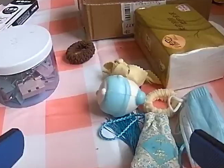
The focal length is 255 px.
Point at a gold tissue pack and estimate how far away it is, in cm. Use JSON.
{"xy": [181, 43], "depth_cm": 30.5}
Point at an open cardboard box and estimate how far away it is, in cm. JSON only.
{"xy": [144, 2], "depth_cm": 39.3}
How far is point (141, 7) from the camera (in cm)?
39.6
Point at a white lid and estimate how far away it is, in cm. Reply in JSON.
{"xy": [20, 65], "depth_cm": 28.2}
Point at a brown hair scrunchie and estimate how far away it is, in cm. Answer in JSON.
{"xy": [80, 51], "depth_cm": 39.7}
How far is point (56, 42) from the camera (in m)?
0.440
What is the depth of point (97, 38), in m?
0.424
